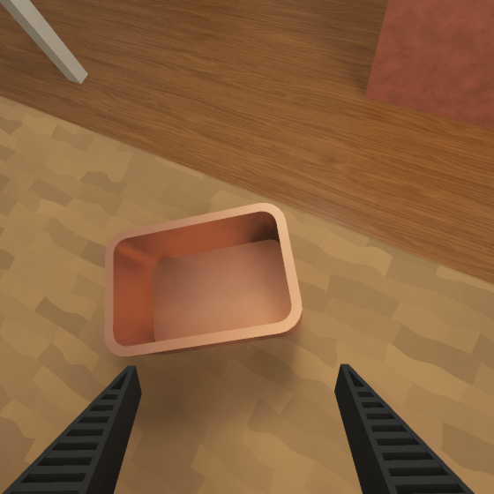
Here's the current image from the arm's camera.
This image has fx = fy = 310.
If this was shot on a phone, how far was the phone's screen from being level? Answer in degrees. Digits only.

20

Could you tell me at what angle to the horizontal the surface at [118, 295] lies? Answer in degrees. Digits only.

90

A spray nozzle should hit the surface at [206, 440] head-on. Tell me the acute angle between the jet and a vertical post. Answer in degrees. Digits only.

0

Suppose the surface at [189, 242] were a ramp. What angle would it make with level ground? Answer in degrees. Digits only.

90

